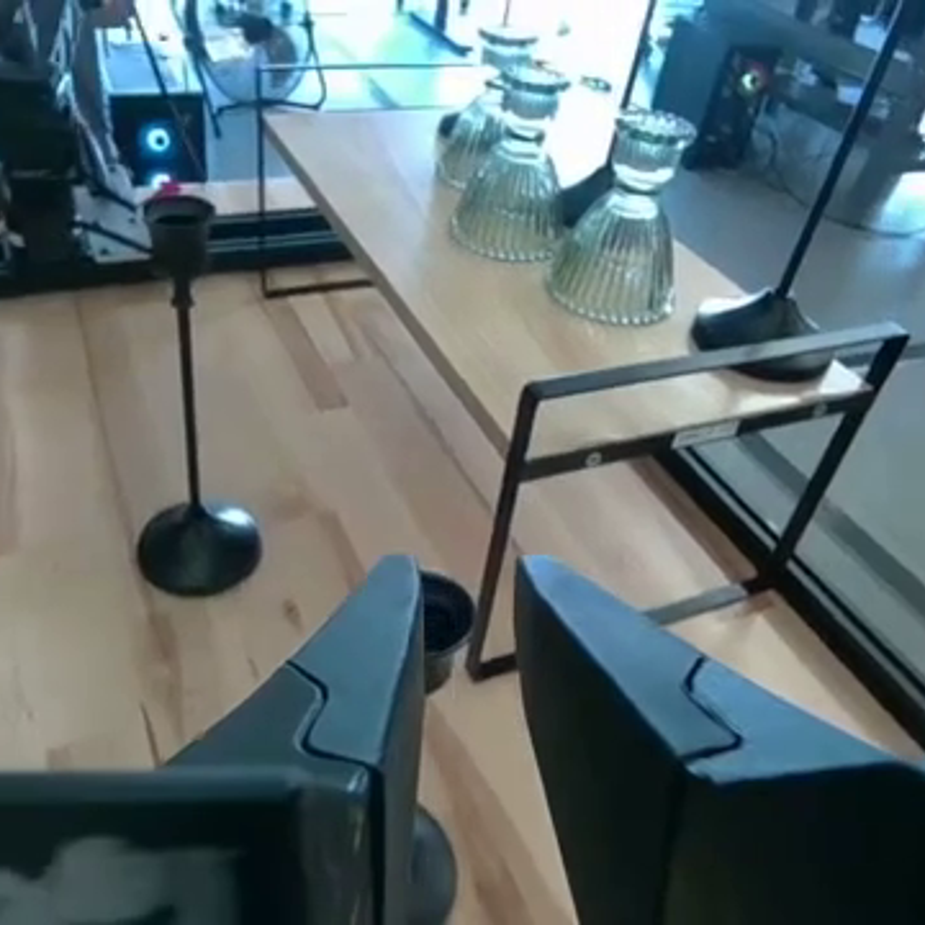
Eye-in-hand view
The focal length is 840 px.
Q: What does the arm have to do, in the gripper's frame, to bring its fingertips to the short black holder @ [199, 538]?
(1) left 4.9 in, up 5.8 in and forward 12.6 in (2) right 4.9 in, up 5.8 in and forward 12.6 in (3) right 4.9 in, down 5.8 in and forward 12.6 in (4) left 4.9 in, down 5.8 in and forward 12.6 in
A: 4
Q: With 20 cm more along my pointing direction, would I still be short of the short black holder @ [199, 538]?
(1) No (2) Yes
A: 2
